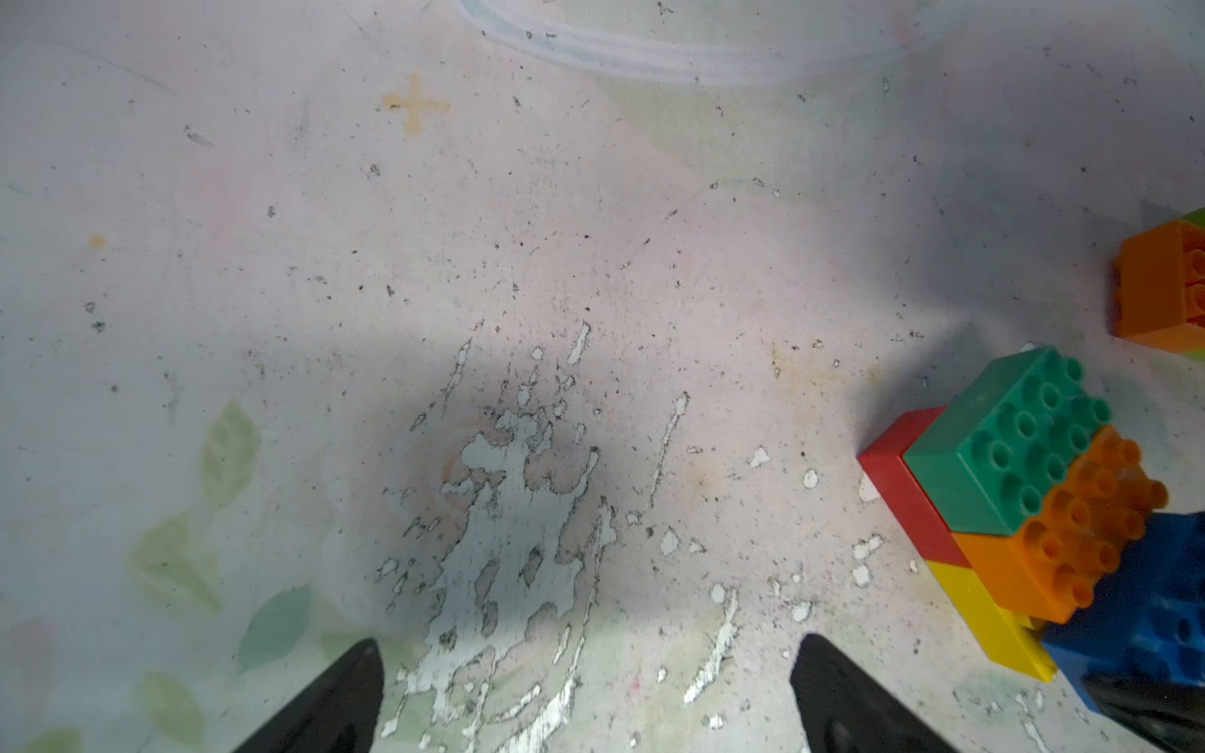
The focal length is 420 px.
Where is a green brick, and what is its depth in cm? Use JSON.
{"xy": [993, 453], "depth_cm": 13.6}
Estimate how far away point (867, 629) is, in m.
0.163
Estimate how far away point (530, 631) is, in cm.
14.4
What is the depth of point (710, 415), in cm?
16.4
